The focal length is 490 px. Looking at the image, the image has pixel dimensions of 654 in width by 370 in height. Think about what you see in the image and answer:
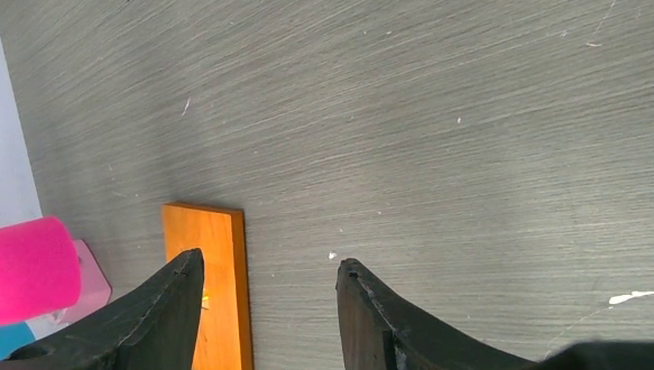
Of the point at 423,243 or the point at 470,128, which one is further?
the point at 423,243

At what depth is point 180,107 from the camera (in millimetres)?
552

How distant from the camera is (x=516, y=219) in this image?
14.56 inches

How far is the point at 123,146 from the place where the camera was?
2.055ft

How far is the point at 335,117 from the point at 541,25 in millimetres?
173

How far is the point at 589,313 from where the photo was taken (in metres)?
0.35

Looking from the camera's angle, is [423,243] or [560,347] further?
[423,243]

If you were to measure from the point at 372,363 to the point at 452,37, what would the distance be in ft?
1.09

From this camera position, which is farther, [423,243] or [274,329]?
[274,329]

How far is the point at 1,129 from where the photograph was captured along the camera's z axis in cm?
83.5

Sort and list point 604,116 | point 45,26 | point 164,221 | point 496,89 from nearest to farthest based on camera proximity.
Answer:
point 604,116 → point 496,89 → point 164,221 → point 45,26

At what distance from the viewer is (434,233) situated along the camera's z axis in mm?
406

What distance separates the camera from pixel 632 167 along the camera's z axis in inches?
12.90

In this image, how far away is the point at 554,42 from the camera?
0.34 metres

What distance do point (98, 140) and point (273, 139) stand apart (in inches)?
12.61

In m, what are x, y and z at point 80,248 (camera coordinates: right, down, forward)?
(-0.382, 0.098, 0.712)

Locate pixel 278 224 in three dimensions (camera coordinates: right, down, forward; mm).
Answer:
(-51, 41, 497)

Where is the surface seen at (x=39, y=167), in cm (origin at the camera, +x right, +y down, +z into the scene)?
(-48.1, -3.0, 76.7)

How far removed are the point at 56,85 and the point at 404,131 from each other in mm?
561

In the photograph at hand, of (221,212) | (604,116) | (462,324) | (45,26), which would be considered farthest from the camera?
(45,26)

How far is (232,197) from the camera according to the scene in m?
0.53

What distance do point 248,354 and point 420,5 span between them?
401 millimetres

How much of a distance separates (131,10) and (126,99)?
0.356 ft
